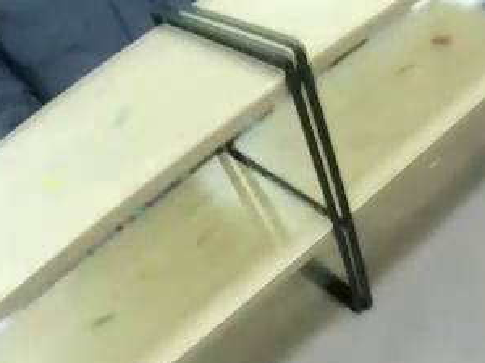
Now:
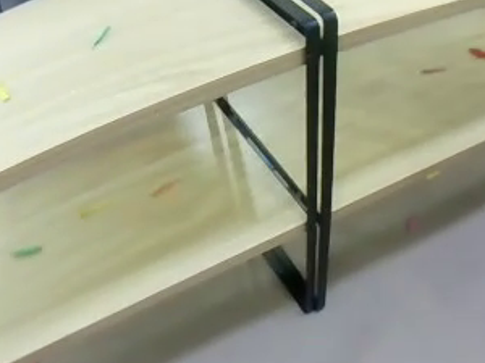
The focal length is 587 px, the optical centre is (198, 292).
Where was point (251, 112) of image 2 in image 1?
[259, 153]
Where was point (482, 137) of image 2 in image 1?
[462, 112]
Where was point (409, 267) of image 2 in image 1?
[438, 246]
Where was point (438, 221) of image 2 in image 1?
[452, 200]
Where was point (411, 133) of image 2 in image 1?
[400, 127]
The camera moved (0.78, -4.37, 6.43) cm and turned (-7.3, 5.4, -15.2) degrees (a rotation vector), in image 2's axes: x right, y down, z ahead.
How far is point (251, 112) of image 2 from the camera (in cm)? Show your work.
Match in image 1: (259, 153)
Lens distortion: too large to triangulate
Depth ≈ 58.4 cm
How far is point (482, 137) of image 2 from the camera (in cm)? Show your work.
Match in image 1: (462, 112)
Lens distortion: too large to triangulate
Depth ≈ 51.9 cm
